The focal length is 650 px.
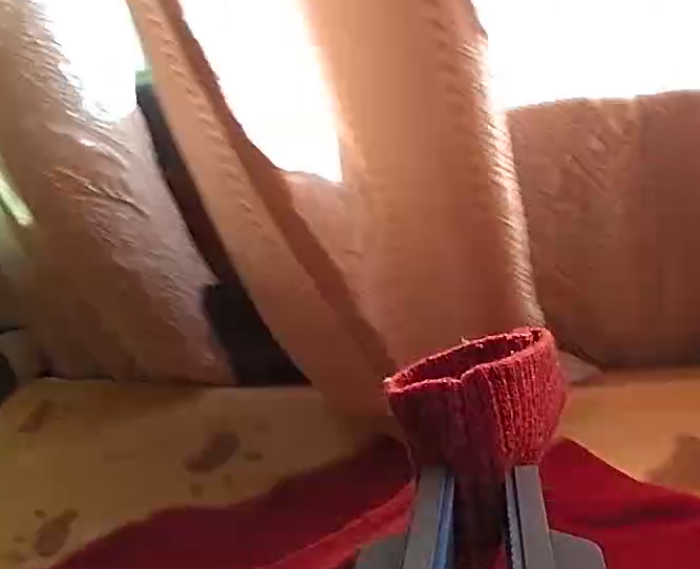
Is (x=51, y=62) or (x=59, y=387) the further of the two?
(x=59, y=387)

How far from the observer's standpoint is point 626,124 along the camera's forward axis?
304 mm

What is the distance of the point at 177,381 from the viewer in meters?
0.50

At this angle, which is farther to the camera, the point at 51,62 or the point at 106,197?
the point at 106,197

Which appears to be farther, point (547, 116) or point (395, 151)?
point (547, 116)

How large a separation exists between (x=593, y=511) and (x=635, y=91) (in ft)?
0.69

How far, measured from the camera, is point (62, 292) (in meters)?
0.47

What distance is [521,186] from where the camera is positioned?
0.35 metres

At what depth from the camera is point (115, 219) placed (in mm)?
390

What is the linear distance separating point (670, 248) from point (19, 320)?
0.58 metres

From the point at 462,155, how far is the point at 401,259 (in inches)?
2.49

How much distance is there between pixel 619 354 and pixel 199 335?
0.29 meters

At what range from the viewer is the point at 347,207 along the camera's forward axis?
0.30 m

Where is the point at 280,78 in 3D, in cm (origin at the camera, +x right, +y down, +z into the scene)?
(-3.3, -9.1, 27.7)

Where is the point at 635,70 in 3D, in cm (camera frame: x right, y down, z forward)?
(13.9, -11.0, 29.1)

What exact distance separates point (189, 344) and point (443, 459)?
0.37 metres

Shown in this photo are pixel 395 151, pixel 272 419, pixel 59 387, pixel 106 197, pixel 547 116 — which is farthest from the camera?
pixel 59 387

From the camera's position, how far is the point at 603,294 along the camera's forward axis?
1.183 ft

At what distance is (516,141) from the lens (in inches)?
13.14

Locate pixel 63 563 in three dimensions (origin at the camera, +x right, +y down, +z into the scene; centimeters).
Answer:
(-18.9, 16.9, 35.6)

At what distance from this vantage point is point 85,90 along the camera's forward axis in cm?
35.1

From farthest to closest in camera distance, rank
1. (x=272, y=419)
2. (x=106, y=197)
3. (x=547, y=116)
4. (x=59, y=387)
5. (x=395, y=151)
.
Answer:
(x=59, y=387)
(x=272, y=419)
(x=106, y=197)
(x=547, y=116)
(x=395, y=151)
